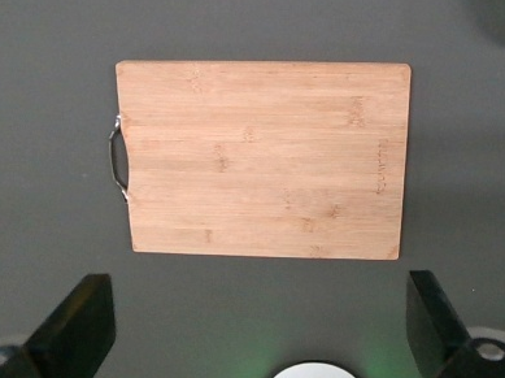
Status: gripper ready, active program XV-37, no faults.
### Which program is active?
XV-37

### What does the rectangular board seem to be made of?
Wood, likely bamboo

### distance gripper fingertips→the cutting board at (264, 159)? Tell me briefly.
About 17 in from the cutting board at (264, 159).

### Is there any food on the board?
No, it's empty

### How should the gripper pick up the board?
Grasp it by the handle on its left side and lift slowly, since the rest lies flat.

